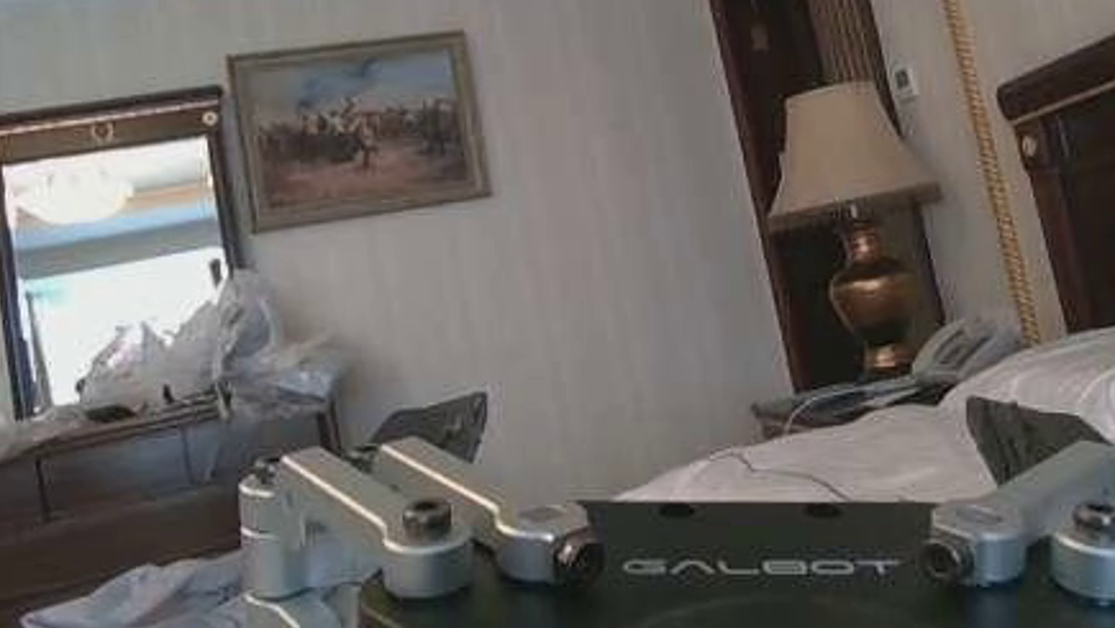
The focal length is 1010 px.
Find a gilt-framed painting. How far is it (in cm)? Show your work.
Location: (362, 126)
Endpoints: (242, 144), (475, 109)
Size in the image = sqrt((475 - 242)**2 + (144 - 109)**2) = 236 px
True size ~ 79.0 cm
Distance from the camera = focal length * true size / size in the image = 1010 * 79.0 / 236 = 338.1 cm
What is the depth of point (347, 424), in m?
3.324
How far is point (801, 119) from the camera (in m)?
2.478
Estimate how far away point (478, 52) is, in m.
3.641
